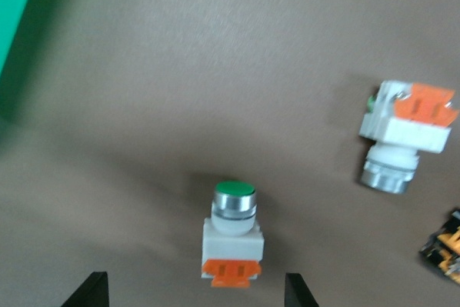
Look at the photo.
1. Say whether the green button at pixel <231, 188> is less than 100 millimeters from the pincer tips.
yes
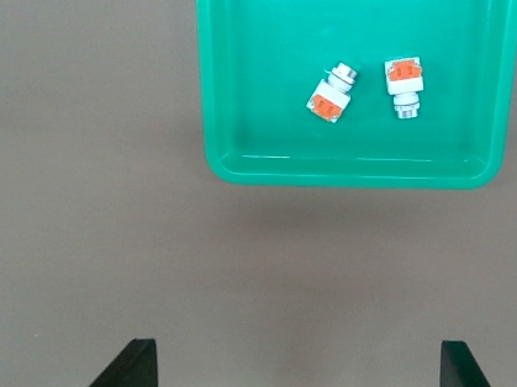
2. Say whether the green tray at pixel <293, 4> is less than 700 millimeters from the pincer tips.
yes
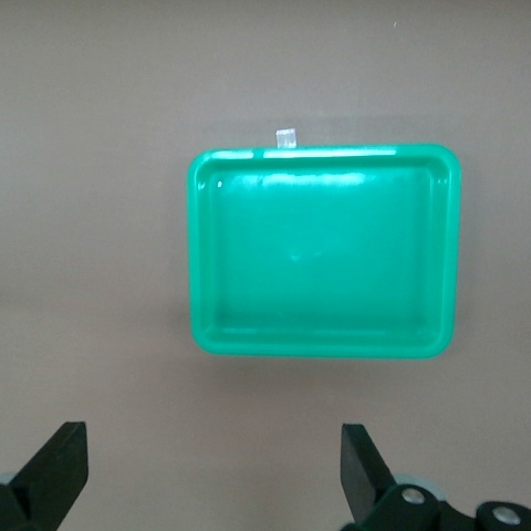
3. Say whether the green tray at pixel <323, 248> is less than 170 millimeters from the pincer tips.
no
